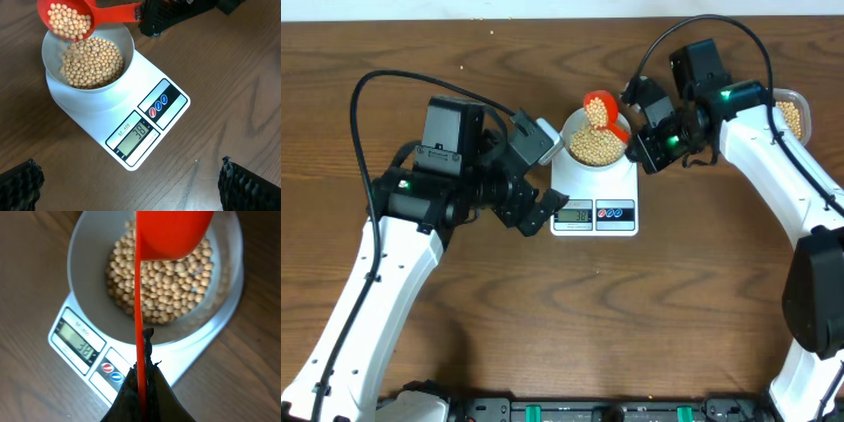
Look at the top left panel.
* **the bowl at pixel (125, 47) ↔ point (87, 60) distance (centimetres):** 6
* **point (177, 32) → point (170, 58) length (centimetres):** 6
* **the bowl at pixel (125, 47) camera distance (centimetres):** 28
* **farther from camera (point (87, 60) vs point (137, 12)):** point (87, 60)
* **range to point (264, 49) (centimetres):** 38
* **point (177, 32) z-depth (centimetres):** 37
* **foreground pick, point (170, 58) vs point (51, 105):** point (51, 105)
